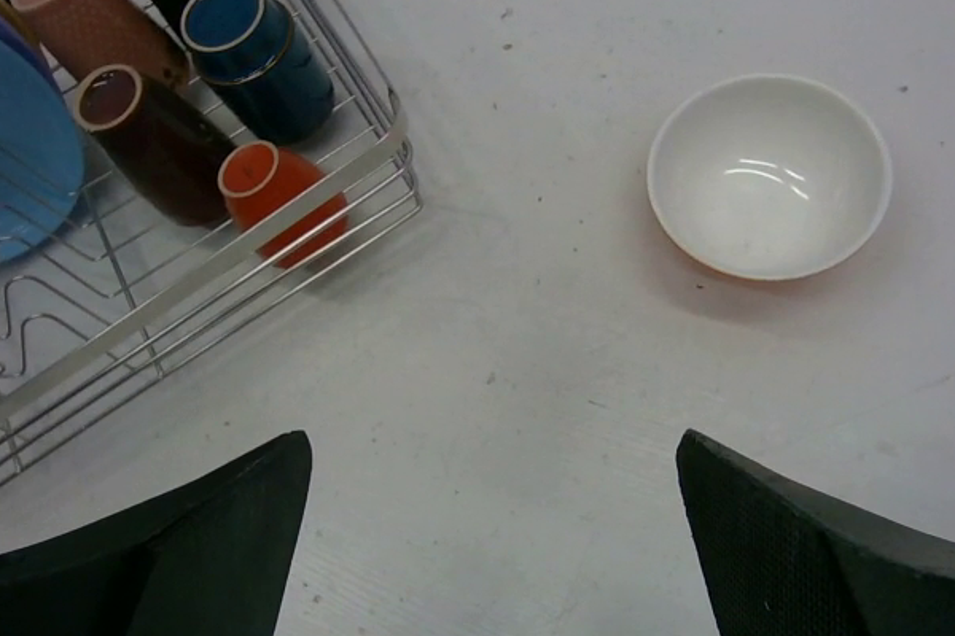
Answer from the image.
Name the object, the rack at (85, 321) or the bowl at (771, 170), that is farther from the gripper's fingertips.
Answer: rack
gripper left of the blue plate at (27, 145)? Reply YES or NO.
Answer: NO.
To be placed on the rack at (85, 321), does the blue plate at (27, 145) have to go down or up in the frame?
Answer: down
